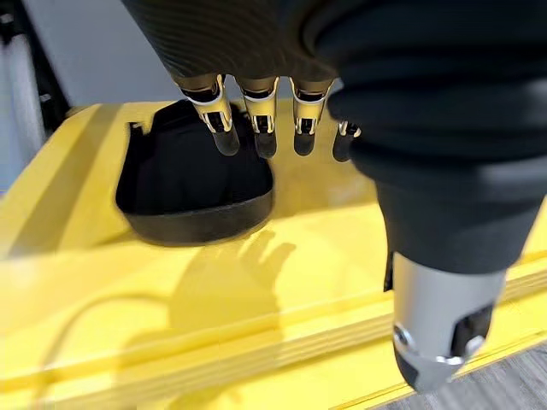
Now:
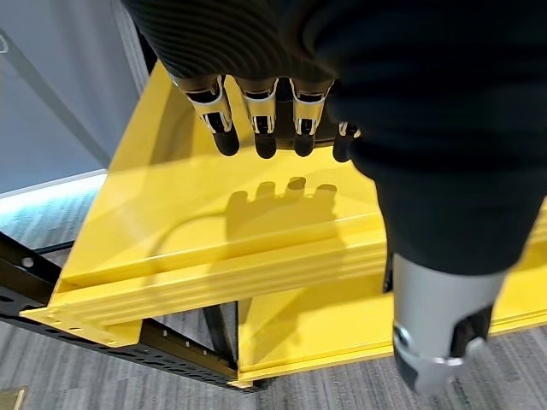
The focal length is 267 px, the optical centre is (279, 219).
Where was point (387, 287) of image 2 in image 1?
on the gripper
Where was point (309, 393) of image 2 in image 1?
out of view
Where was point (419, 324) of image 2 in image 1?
on the gripper
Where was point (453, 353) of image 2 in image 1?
on the gripper
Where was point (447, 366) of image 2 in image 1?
on the gripper
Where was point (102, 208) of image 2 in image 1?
out of view
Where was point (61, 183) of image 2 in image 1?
out of view
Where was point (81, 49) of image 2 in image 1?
out of view
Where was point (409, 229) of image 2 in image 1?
on the gripper
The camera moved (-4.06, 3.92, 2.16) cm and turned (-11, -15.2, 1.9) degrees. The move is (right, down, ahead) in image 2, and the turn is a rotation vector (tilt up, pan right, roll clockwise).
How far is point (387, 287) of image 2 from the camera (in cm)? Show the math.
Same point in image 1: it moves with the camera, so can't triangulate
Depth by eye ~ 8.5 cm
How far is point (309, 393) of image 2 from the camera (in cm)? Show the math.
Same point in image 1: out of view, so can't triangulate
Depth by eye ~ 60.6 cm
